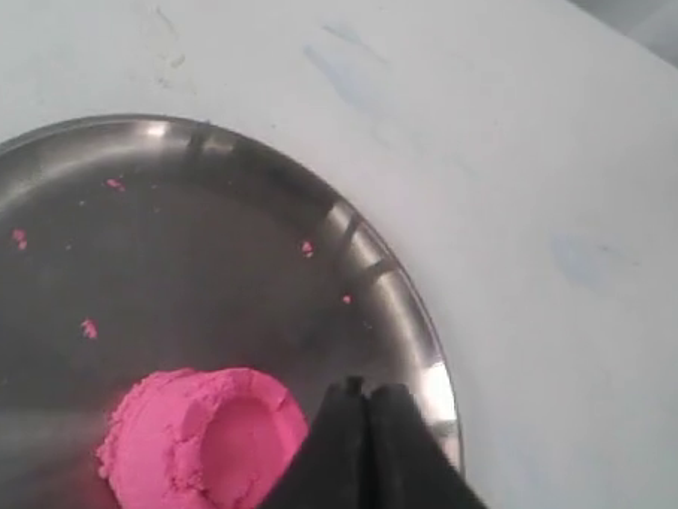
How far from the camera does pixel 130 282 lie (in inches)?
12.20

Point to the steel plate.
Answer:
(64,215)

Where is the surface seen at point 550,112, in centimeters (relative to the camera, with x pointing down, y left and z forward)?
(-11.8, -17.5, 60.4)

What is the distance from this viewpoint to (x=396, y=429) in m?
0.098

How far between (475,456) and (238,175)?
0.642 ft

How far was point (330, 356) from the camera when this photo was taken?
36.0 centimetres

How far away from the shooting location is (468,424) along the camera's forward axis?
40.3 centimetres

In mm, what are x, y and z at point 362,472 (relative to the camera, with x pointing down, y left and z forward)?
(26, -3, 90)

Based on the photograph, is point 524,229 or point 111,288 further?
point 524,229

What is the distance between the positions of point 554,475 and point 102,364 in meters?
0.275

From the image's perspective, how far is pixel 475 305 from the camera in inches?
17.61

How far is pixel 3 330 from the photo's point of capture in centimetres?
27.1

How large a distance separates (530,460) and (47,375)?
0.274m

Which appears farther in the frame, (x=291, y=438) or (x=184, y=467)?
(x=291, y=438)

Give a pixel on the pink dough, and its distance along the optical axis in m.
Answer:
[199, 461], 0.254 m

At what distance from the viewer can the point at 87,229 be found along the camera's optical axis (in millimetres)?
306

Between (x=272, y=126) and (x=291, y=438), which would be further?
(x=272, y=126)

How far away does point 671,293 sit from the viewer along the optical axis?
0.616m

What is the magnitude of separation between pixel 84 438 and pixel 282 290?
117mm
